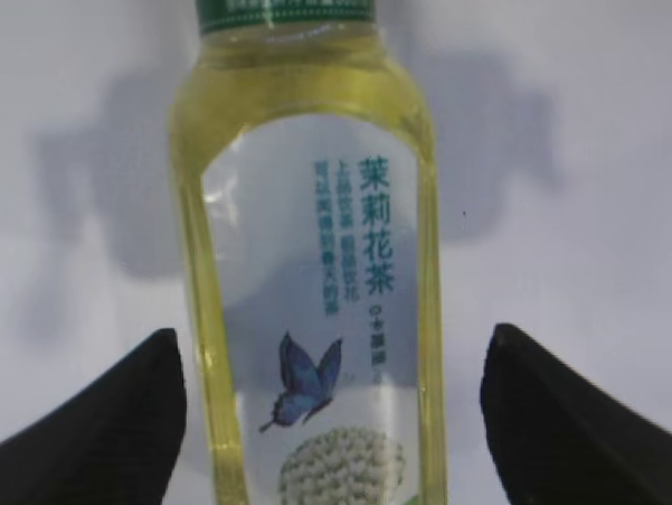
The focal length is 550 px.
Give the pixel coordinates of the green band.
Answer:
(286,1)

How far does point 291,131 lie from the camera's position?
4.09 inches

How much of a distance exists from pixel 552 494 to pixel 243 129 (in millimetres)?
83

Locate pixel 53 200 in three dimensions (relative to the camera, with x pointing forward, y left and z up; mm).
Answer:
(158, 81, 15)

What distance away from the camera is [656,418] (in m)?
0.22

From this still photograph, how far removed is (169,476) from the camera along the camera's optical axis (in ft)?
0.36

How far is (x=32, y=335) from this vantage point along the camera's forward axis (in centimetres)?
16.7

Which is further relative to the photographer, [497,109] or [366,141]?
[497,109]

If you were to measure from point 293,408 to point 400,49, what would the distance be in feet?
0.35

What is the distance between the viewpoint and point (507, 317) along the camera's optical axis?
194 millimetres

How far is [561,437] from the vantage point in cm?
8.7

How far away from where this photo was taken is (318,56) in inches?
4.26

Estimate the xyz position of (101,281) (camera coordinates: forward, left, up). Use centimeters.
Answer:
(16.6, 7.0, -0.9)

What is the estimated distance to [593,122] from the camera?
0.593ft

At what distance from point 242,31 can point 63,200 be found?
8.2 cm

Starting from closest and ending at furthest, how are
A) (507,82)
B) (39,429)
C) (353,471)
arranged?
(39,429) → (353,471) → (507,82)

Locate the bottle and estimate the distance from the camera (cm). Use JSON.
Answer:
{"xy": [312, 259], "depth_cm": 11.0}

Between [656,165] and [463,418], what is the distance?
0.365ft

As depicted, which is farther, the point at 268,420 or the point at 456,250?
the point at 456,250
